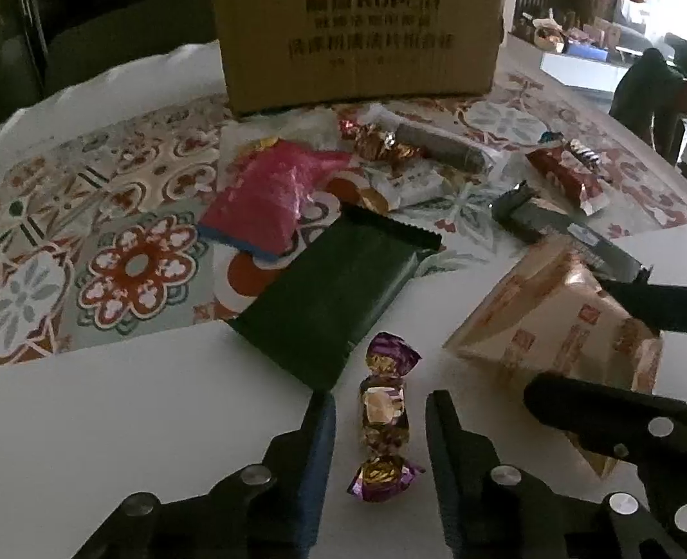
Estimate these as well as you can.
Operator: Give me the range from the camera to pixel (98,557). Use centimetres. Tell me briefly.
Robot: Seen from the camera, pixel (98,557) lies at a depth of 5.0 cm.
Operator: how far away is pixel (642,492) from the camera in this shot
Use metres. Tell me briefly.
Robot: Pixel (642,492) lies at roughly 0.102 m from the camera.
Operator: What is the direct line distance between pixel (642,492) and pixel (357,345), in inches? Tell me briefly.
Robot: distance from pixel (642,492) to pixel (357,345) is roughly 5.2 in
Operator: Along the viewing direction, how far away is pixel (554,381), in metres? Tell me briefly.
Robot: The distance from the camera to pixel (554,381) is 0.100 m.
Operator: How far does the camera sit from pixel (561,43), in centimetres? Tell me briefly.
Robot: Pixel (561,43) sits 168.3 cm from the camera.
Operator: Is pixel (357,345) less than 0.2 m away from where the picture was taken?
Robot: Yep.
